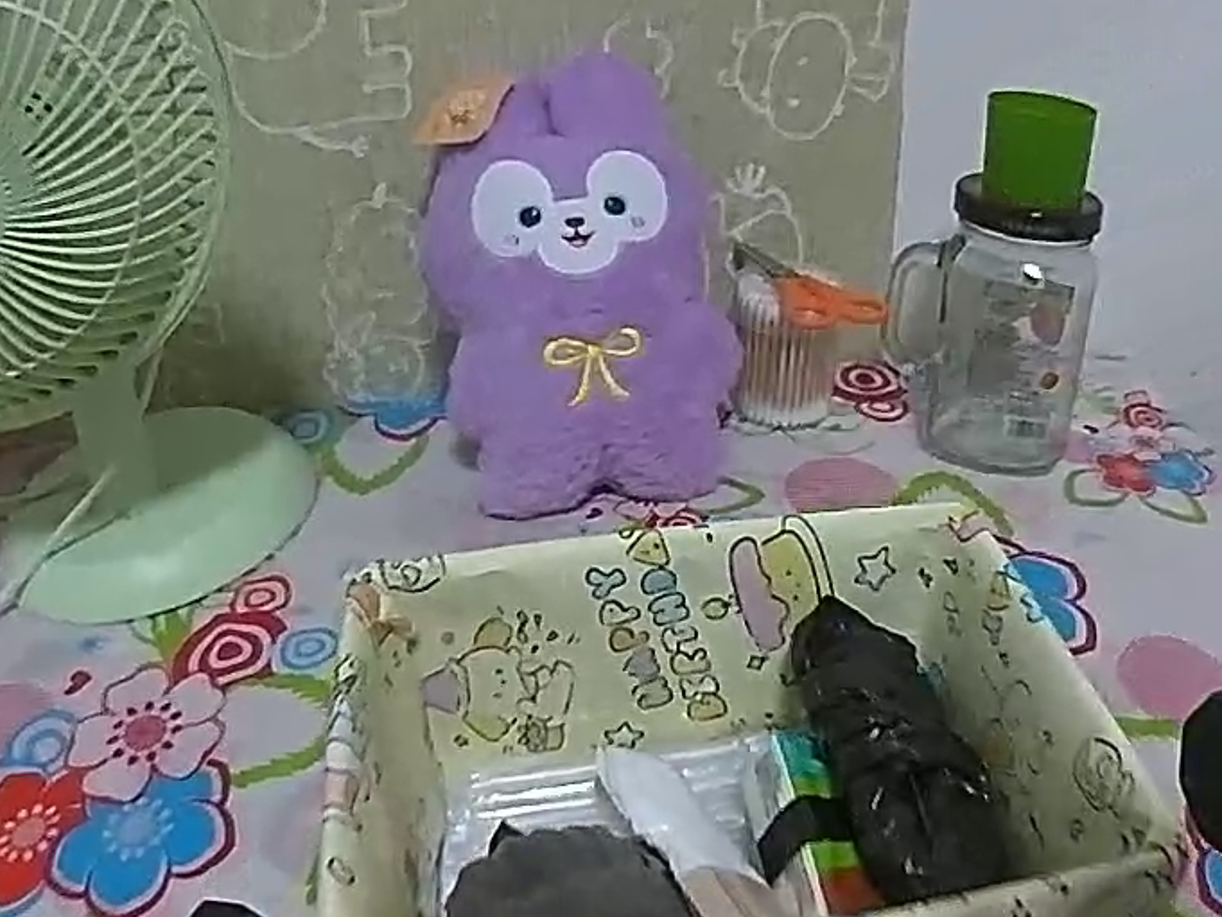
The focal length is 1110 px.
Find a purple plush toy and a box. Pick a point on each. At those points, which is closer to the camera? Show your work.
Purple plush toy: at (560, 248), depth ≈ 48.0 cm
Box: at (641, 636), depth ≈ 34.5 cm
Depths: 34.5 < 48.0
Answer: box
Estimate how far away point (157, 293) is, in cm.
36.8
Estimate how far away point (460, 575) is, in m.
0.322
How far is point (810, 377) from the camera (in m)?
0.574
